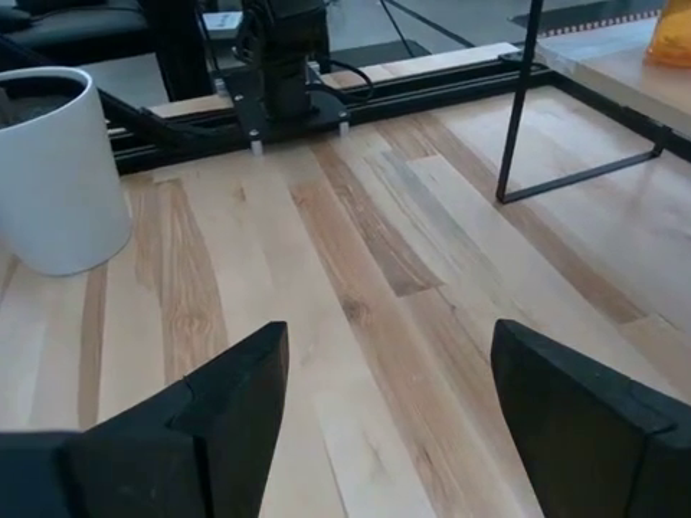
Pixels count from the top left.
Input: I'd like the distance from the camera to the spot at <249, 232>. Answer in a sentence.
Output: The spot at <249, 232> sits about 43.9 cm away.
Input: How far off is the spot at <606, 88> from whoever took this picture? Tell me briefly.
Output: Depth: 30.6 cm.
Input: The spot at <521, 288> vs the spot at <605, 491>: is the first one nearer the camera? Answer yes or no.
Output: No
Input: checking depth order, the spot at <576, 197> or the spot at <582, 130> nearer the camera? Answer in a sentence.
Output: The spot at <576, 197> is closer to the camera.
